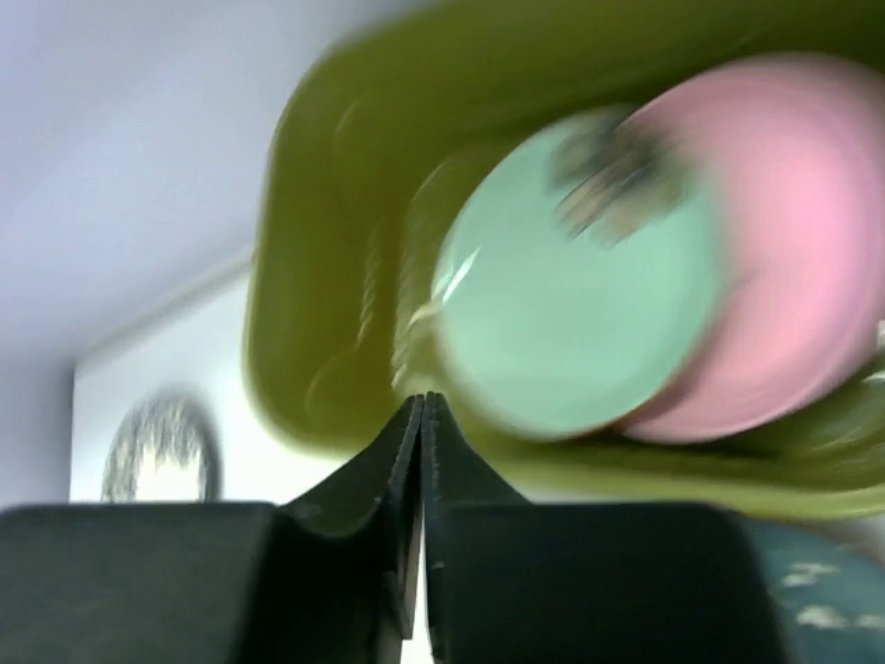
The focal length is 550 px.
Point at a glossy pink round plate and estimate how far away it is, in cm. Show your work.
Location: (784, 130)
Edge pixels: (752, 427), (766, 58)
Apparent size = sqrt((766 - 752)^2 + (427 - 58)^2) = 369 px
Real size: about 18.6 cm
Depth = focal length * real size / apparent size = 550 * 18.6 / 369 = 27.7 cm
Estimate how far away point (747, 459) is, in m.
0.300
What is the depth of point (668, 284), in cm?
27.8
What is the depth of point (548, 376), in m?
0.313
